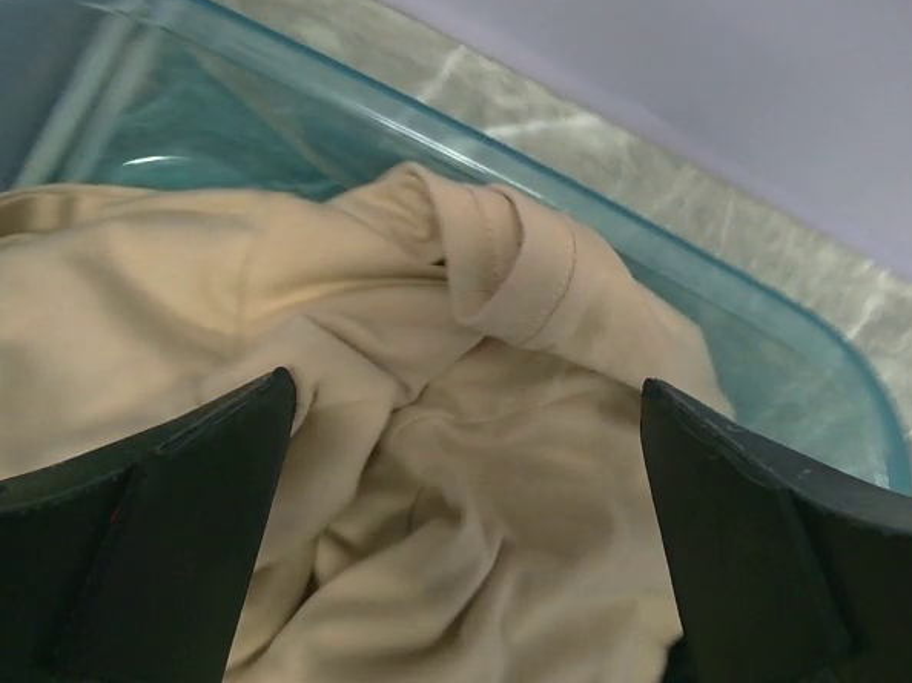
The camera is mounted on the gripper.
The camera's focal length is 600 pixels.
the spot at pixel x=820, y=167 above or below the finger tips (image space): above
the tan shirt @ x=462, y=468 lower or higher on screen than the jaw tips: lower
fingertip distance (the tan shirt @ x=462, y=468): 42 millimeters
